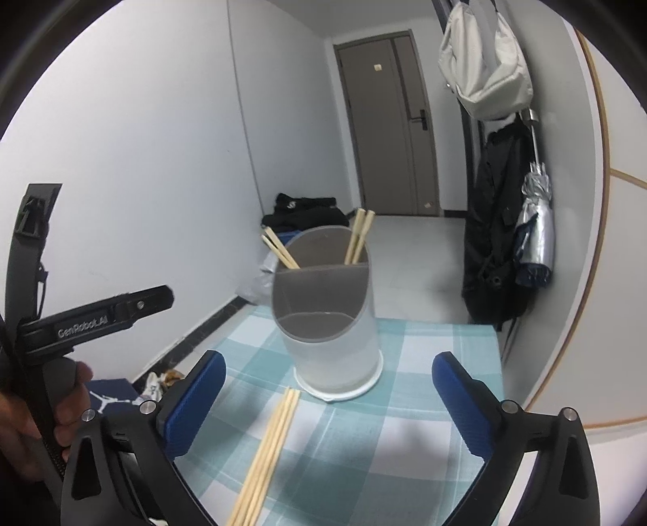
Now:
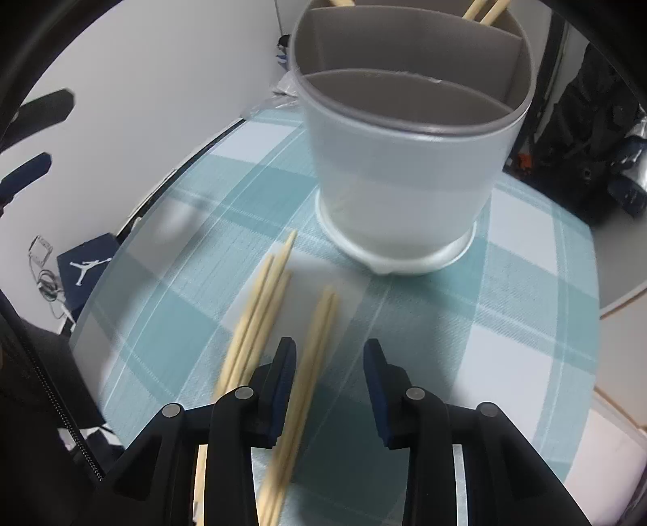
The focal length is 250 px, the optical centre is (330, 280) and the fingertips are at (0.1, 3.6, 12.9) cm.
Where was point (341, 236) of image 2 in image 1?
[310, 387]
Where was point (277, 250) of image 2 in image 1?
[276, 397]
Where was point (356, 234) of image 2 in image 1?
[316, 386]
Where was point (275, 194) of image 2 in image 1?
[272, 367]
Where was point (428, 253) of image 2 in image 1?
[355, 388]
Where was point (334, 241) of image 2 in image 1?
[306, 390]
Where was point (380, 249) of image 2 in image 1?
[328, 390]
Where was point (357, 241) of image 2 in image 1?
[317, 389]
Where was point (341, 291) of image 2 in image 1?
[310, 414]
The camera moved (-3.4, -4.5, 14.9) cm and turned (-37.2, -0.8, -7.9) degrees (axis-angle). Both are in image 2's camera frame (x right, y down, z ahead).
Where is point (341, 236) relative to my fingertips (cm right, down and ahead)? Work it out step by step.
In image 1: (310, 387)
Lens distortion: too large to triangulate
Estimated depth ~ 15.3 cm
Right of the camera = (x - centre x) * depth / focal length = (341 - 330) * 15.3 / 250 = 0.7 cm
Down from the camera = (y - centre y) * depth / focal length = (236 - 280) * 15.3 / 250 = -2.7 cm
Offset = (right, down, depth) - fingertips = (0.7, -2.7, 15.3) - (0.1, 3.6, 12.9) = (0.6, -6.3, 2.4) cm
If I closed now, would that point be between the fingertips? no
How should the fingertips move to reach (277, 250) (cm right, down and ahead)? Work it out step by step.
In image 1: (276, 397)
Lens distortion: too large to triangulate
Estimated depth ~ 17.1 cm
Right of the camera = (x - centre x) * depth / focal length = (277 - 330) * 17.1 / 250 = -3.6 cm
Down from the camera = (y - centre y) * depth / focal length = (250 - 280) * 17.1 / 250 = -2.1 cm
Offset = (right, down, depth) - fingertips = (-3.6, -2.1, 17.1) - (0.1, 3.6, 12.9) = (-3.7, -5.7, 4.2) cm
If I closed now, would that point be between the fingertips? no
